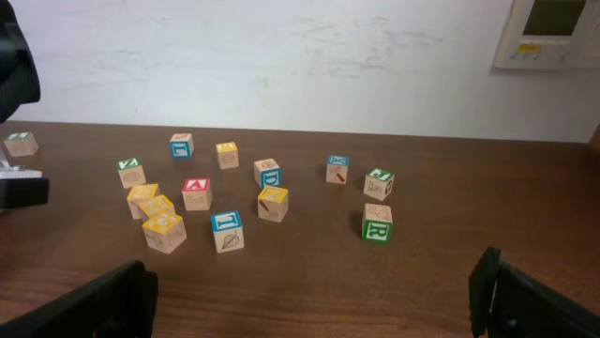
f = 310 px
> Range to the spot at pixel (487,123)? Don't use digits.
sixty centimetres
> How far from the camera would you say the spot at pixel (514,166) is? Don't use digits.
fifty-two centimetres
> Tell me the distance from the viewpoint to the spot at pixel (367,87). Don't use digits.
fifty-seven centimetres
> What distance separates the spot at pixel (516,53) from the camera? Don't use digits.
fifty-one centimetres
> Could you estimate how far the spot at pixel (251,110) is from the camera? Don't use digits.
sixty-one centimetres
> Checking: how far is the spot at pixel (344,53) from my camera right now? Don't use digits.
fifty-five centimetres
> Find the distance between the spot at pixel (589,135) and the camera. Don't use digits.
sixty centimetres
